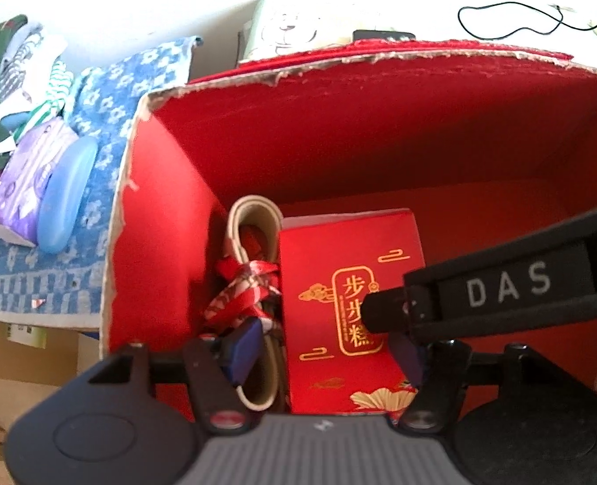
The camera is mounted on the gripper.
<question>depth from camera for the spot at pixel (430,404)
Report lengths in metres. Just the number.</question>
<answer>0.062</answer>
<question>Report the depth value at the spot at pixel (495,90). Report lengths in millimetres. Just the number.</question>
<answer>140</answer>
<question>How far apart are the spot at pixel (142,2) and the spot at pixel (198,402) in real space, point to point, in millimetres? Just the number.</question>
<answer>603</answer>
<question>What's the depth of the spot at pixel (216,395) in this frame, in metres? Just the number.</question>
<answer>0.069</answer>
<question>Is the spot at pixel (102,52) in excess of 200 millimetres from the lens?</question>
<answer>Yes.</answer>
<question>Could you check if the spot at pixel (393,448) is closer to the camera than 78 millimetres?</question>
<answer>Yes.</answer>
